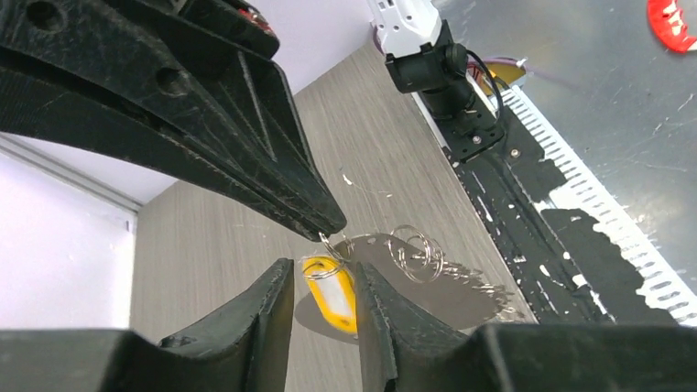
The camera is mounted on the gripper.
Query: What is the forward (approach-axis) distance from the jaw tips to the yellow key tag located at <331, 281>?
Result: 8 mm
